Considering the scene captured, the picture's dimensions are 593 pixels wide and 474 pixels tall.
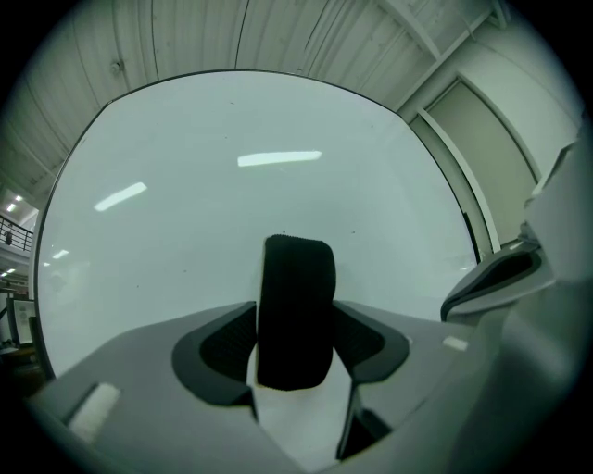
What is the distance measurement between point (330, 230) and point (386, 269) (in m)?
0.085

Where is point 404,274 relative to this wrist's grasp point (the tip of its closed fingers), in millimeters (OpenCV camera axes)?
(131, -3, 41)

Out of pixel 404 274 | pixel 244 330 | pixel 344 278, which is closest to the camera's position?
pixel 244 330

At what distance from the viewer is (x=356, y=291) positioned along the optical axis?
12.4 cm

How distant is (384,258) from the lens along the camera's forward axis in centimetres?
14.6

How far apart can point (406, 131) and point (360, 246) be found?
519 mm

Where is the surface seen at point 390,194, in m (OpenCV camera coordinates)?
(0.142, -0.062, 0.185)

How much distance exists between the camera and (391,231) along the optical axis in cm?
16.3

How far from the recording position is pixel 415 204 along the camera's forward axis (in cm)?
20.4

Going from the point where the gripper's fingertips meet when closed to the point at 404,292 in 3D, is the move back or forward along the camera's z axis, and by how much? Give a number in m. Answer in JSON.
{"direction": "forward", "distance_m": 0.034}

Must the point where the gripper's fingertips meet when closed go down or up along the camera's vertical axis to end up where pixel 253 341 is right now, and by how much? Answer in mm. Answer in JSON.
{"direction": "down", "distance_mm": 25}

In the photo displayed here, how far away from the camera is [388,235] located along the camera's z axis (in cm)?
15.9

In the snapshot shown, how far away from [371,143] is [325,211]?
20.0 centimetres

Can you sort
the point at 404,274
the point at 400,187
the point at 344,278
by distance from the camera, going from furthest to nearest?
the point at 400,187 > the point at 404,274 > the point at 344,278

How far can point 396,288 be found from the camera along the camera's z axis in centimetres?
14.1

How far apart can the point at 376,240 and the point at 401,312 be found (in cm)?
9.8

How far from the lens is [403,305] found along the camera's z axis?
13.9cm

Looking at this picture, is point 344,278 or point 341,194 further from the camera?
point 341,194

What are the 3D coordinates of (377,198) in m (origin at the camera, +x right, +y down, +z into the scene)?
(0.110, -0.051, 0.171)

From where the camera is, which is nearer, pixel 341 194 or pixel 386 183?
pixel 341 194

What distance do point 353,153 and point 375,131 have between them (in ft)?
0.486

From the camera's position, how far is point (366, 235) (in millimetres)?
147

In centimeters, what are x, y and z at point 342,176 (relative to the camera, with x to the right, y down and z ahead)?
(5.7, -7.5, 16.3)

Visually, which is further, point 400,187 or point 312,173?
point 400,187

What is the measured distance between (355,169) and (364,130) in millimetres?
146

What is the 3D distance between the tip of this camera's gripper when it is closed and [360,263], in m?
0.068

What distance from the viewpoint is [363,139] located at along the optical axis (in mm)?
212
